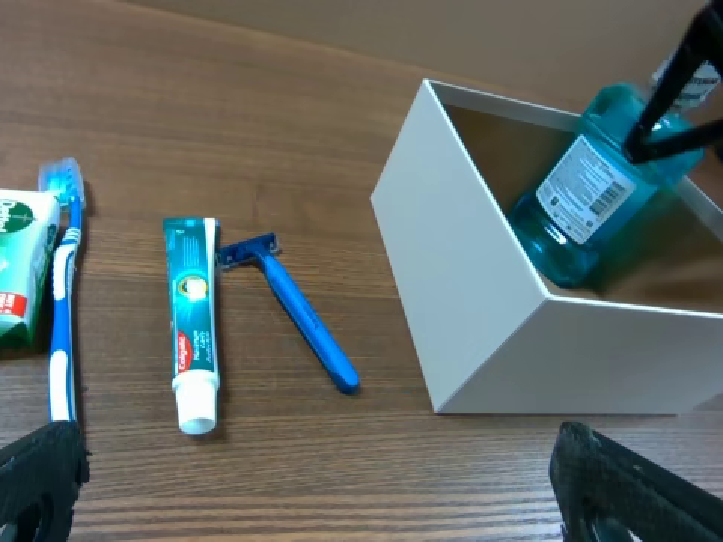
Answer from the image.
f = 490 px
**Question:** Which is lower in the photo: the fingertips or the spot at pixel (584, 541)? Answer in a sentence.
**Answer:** In the photo, the spot at pixel (584, 541) appears lower than the fingertips.

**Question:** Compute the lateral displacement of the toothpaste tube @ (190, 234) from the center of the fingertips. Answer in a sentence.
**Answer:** To line the gripper up with the toothpaste tube @ (190, 234), it needs to move 77 mm left.

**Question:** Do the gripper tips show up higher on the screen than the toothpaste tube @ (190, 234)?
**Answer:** No.

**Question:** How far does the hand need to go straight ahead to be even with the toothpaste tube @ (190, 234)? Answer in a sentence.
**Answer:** Along the gripper's pointing direction, the toothpaste tube @ (190, 234) lies ahead of the fingertips by 197 mm.

